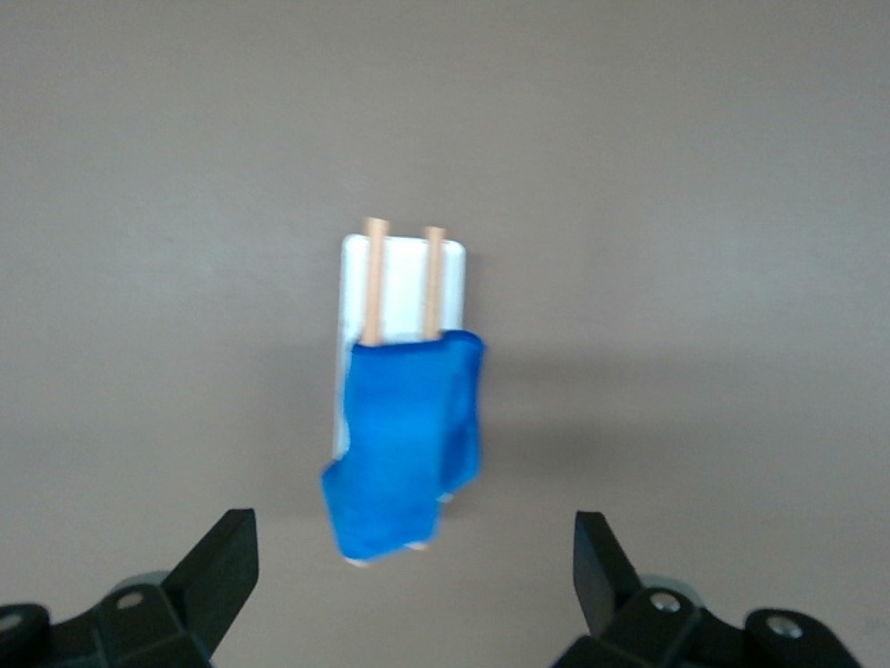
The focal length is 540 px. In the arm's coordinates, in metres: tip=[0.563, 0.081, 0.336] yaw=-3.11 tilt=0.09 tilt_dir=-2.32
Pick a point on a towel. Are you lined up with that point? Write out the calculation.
Towel: pixel (408, 439)
Spot straight below the gripper: (416, 419)
Gap right in the image ≈ -0.005 m
Gap up in the image ≈ -0.013 m
Image right, in the arm's axes = (cos(yaw), sin(yaw)) = (cos(-3.11), sin(-3.11)) = (-1.000, -0.032)
Image up, in the arm's axes = (-sin(yaw), cos(yaw)) = (0.032, -1.000)
Move = gap right × image right + gap up × image up = -0.005 × (-1.000, -0.032) + (-0.013) × (0.032, -1.000) = (0.005, 0.013) m
New position = tip + move = (0.563, 0.081) + (0.005, 0.013) = (0.568, 0.094) m
Distance to move = √(0.005² + 0.013²) = 0.014 m
Lined up (within 0.02 m)? 0.014 < 0.02, so yes
